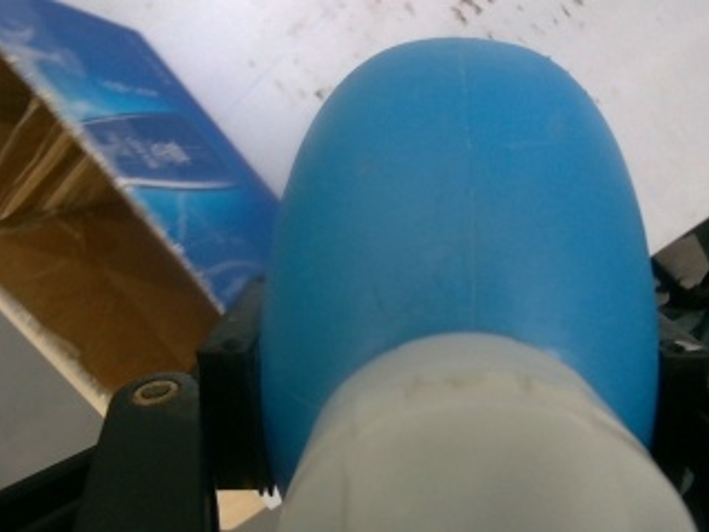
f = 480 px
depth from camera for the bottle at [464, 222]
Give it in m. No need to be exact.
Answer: Approximately 0.07 m.
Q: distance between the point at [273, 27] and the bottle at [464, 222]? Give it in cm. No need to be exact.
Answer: Approximately 35 cm.
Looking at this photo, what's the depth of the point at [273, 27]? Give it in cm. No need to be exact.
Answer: Approximately 37 cm.
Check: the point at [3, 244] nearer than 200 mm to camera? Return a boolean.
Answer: False
